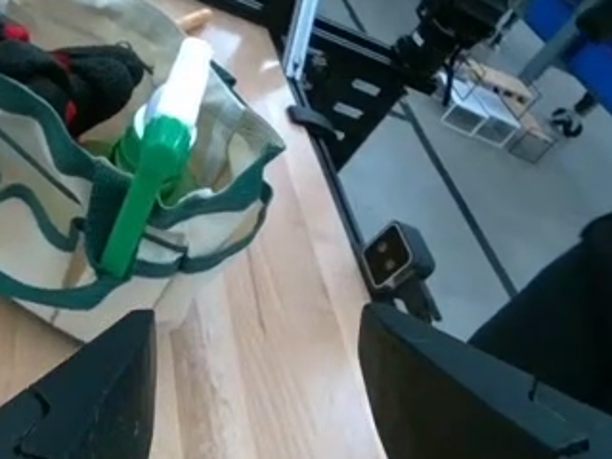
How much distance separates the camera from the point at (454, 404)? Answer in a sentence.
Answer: Measured from the camera, the point at (454, 404) is 8 cm away.
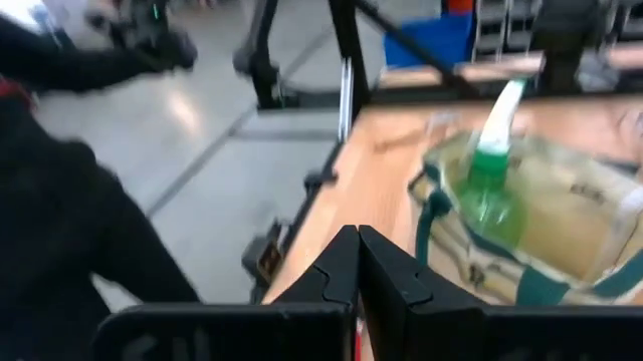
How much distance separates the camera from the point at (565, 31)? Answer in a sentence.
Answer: Measured from the camera, the point at (565, 31) is 49 cm away.
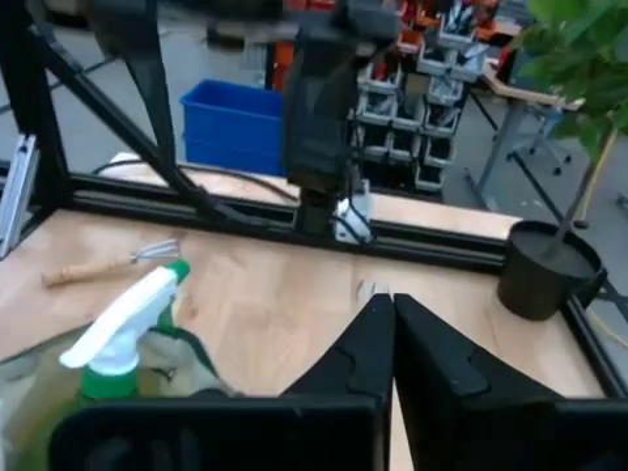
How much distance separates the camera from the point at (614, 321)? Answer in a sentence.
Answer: Measured from the camera, the point at (614, 321) is 188 cm away.
